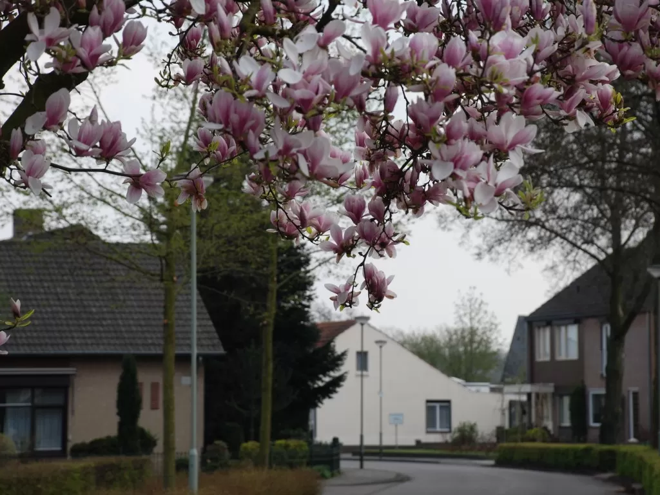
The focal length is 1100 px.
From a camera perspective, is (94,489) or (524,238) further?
(524,238)

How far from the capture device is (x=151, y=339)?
112 ft

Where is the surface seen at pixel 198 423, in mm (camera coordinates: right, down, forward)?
(-4229, 5657, 35431)

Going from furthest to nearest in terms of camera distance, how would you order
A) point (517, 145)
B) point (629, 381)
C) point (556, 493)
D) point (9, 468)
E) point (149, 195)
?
point (629, 381) > point (556, 493) > point (9, 468) > point (149, 195) > point (517, 145)

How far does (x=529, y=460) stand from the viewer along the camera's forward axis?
42.6m

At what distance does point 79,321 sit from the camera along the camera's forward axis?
3388 centimetres

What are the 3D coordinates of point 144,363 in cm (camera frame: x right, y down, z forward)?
(-575, 359, 3426)

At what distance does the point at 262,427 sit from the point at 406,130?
79.8 ft

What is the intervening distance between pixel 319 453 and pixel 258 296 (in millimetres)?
6822

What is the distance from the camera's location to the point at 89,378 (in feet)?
109

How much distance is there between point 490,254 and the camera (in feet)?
109

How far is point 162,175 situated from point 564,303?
180 ft

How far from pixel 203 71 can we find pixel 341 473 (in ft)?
106

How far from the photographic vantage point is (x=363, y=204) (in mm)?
4483

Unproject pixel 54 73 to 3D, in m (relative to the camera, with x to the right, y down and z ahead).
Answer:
(-0.97, -0.61, 3.88)

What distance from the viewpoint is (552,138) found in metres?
21.5

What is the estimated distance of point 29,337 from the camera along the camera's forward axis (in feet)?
107

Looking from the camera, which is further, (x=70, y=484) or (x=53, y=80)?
(x=70, y=484)

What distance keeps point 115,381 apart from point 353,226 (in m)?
30.1

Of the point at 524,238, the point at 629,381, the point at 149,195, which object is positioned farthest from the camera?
the point at 629,381

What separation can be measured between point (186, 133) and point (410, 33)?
63.5 ft

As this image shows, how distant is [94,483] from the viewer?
62.5 ft

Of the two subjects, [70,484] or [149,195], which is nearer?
[149,195]
